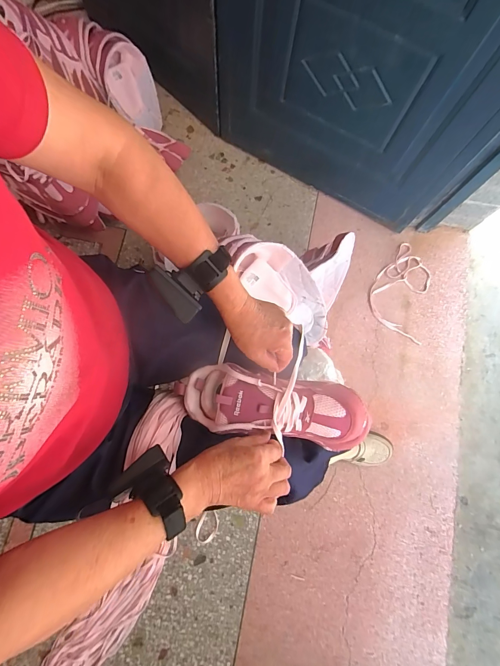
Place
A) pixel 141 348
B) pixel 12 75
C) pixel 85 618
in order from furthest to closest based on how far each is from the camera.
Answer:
pixel 85 618, pixel 141 348, pixel 12 75

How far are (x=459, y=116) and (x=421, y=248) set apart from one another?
429 millimetres

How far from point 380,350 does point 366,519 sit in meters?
0.463

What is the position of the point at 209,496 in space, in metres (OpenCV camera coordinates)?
(-0.045, 0.180, 0.367)

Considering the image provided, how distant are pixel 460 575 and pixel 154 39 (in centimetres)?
180.1

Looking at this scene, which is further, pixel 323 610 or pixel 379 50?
pixel 323 610

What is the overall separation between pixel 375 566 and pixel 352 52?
120.8cm

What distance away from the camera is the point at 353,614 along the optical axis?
0.856 metres

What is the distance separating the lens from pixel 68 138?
10.40 inches

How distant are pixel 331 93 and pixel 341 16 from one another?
0.430ft

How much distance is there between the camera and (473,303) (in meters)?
1.090

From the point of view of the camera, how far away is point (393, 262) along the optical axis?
103.7cm

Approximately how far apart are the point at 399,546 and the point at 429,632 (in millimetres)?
236

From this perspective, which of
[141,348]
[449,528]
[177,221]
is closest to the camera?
[177,221]

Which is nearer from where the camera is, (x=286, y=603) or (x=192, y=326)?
(x=192, y=326)

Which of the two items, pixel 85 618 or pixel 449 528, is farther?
pixel 449 528

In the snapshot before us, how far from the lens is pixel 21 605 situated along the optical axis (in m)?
0.243

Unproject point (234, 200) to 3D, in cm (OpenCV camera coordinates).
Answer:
(-4.7, -41.4, 103.3)

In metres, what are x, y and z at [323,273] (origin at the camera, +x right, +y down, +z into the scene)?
(0.191, -0.154, 0.864)

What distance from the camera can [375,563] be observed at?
34.53 inches

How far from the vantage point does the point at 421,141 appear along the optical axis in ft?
2.522

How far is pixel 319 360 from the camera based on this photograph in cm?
65.1

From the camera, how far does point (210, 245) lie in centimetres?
35.1
